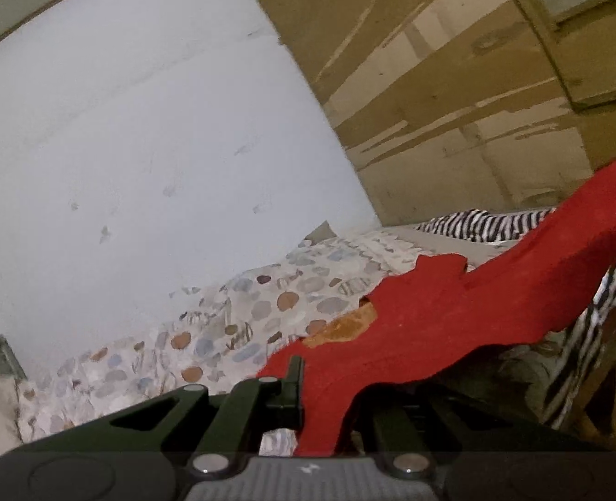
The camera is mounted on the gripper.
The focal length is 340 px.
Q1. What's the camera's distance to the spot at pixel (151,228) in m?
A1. It's roughly 1.65 m from the lens.

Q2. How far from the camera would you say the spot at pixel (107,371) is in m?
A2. Approximately 0.78 m.

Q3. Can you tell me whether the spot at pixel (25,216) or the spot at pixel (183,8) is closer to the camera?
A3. The spot at pixel (25,216) is the nearer one.

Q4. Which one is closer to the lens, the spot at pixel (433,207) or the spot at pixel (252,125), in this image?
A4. Going with the spot at pixel (433,207).

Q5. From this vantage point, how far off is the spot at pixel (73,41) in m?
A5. Maybe 1.48 m.

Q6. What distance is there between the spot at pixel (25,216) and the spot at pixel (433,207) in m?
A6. Around 2.15 m, point to point.

